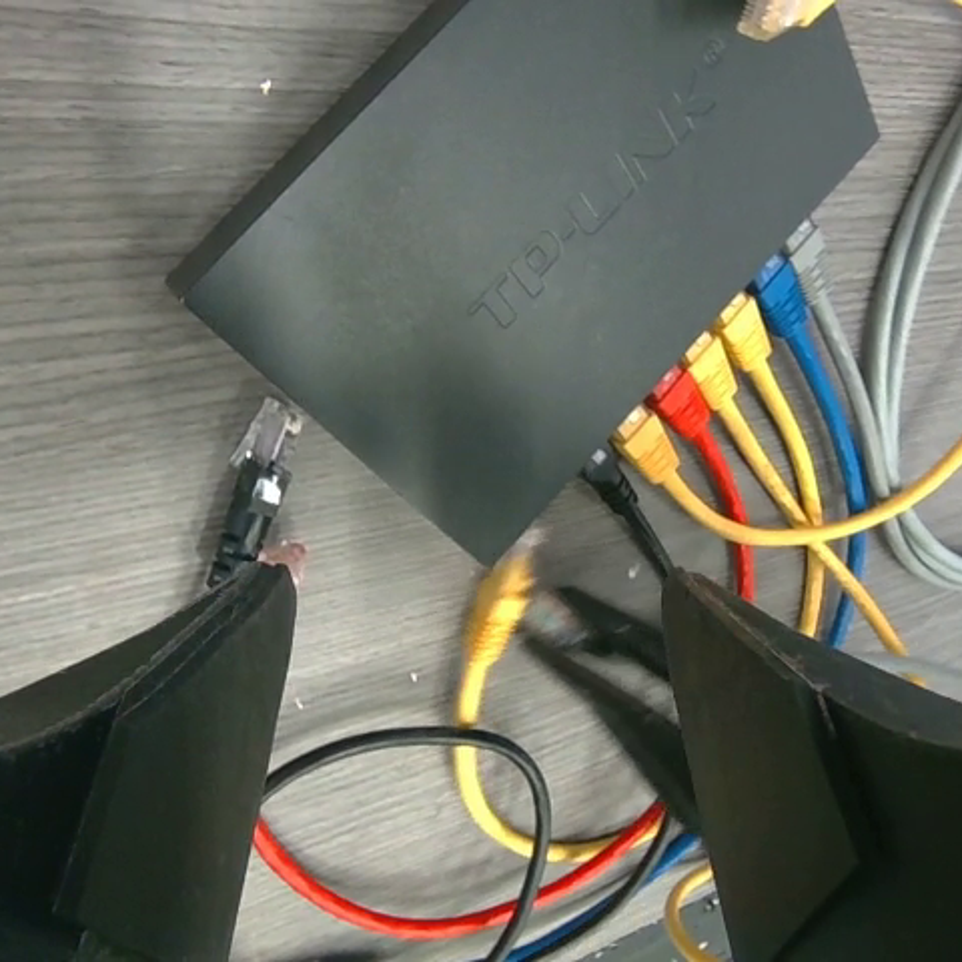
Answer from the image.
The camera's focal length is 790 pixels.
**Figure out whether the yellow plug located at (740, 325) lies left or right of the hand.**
right

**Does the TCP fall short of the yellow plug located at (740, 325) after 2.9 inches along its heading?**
Yes

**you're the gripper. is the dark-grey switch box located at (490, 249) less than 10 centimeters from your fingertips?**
Yes

